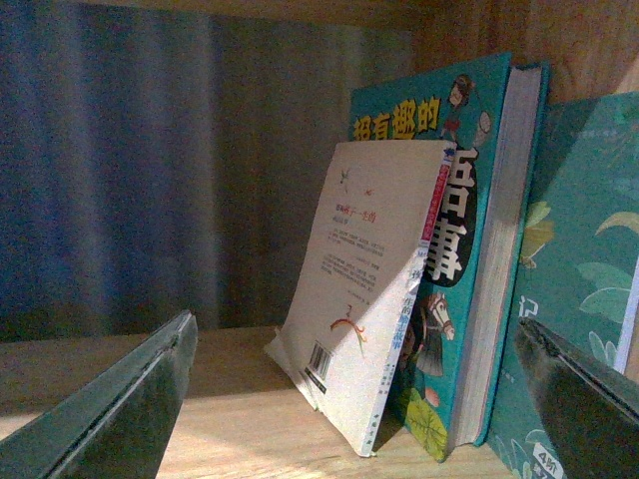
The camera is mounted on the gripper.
If x increases rightward in the image, is the image x of the thin white paperback located at x=363, y=298 minus the image x of the teal books located at x=468, y=239 negative or positive? Answer: Negative
If the photo were rotated 90 degrees counterclockwise, would the teal books located at x=468, y=239 appear below or above the thin white paperback located at x=363, y=298? Answer: Above
